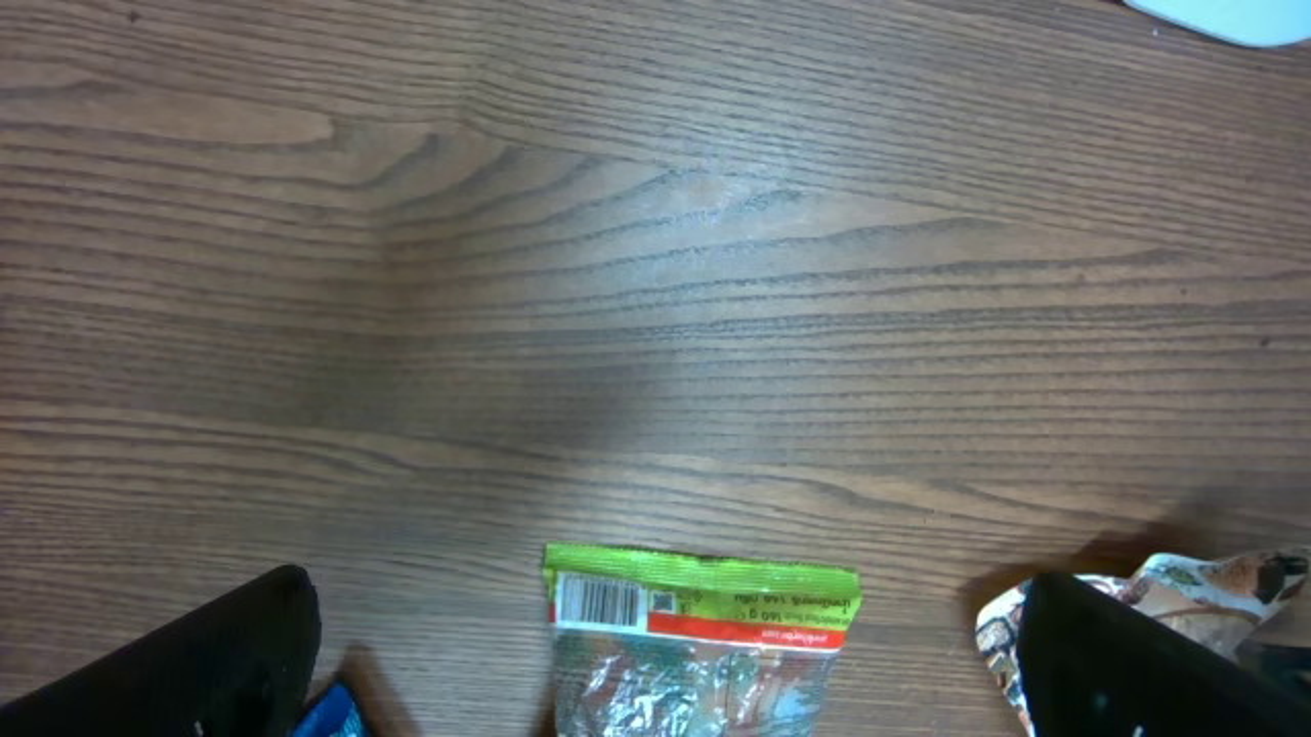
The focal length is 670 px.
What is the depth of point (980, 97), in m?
0.280
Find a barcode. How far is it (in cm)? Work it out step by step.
Position in the image: (599, 602)
Endpoints: (557, 599), (643, 604)
Apparent size = √((643 - 557)² + (604 - 599)²) = 86 px
Real size ≈ 3.6 cm
Depth = focal length · real size / apparent size = 670 · 3.6 / 86 = 28.0 cm
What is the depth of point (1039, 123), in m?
0.285
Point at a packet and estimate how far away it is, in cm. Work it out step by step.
Position in the image: (699, 637)
Endpoints: (556, 639), (844, 639)
Apparent size = 844 - 556 = 288 px
Real size ≈ 12.6 cm
Depth = focal length · real size / apparent size = 670 · 12.6 / 288 = 29.3 cm
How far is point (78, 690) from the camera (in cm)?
6.0
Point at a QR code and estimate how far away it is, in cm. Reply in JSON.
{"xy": [662, 596], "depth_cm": 28.2}
